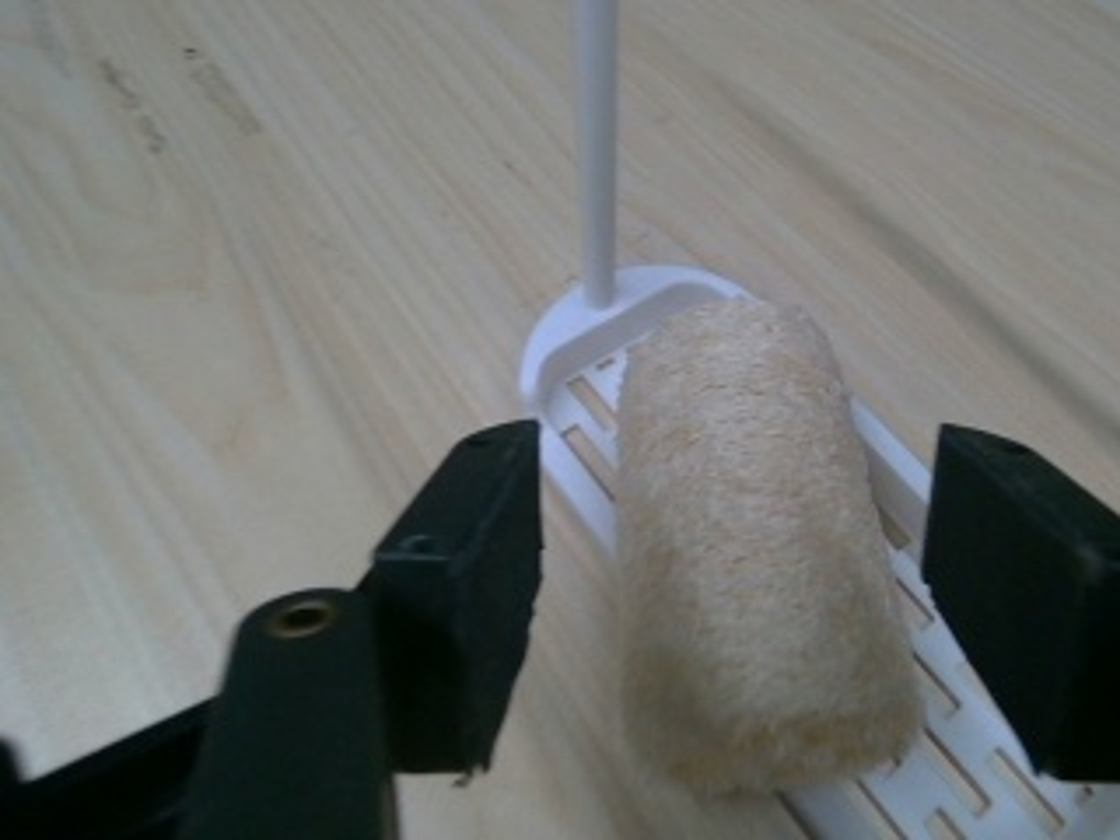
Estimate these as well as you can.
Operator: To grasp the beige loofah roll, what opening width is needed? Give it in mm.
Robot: 43 millimetres
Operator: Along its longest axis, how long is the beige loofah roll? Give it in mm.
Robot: 84 millimetres
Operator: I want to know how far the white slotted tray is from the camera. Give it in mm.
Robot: 148 millimetres
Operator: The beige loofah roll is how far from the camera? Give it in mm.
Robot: 111 millimetres
